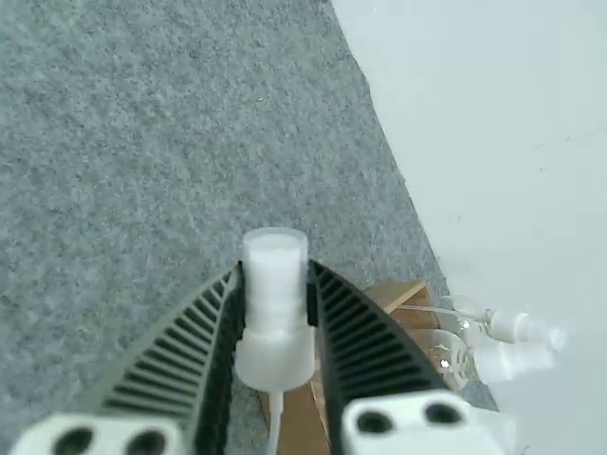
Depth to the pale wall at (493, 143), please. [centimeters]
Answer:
The pale wall at (493, 143) sits about 48.6cm away.
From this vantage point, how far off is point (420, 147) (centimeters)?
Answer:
53.3cm from the camera.
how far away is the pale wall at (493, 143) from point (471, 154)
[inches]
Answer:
Looks like 1.1in.
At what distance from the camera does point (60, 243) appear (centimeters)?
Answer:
22.1cm from the camera.
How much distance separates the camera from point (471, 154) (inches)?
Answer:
About 19.9in.
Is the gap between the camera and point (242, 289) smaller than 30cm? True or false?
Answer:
True.
